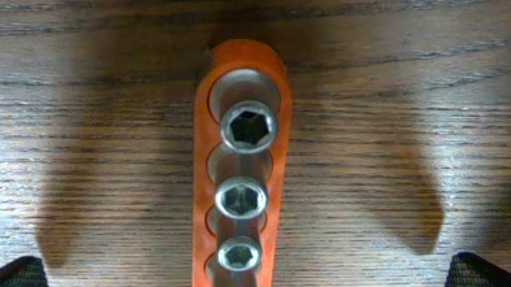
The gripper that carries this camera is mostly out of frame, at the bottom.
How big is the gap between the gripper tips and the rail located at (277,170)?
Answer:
1.3 inches
